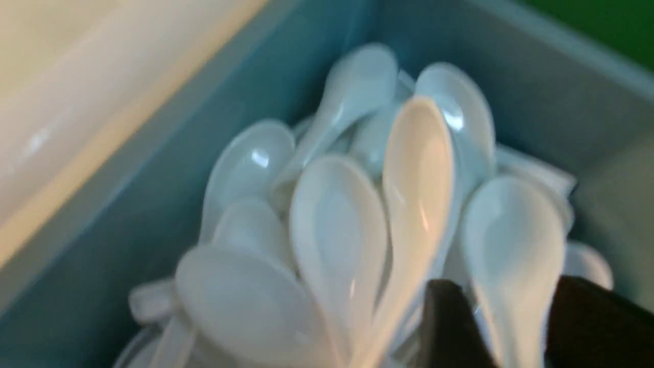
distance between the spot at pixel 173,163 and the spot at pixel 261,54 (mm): 63
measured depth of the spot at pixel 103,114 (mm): 290
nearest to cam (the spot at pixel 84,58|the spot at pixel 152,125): spot at pixel 152,125
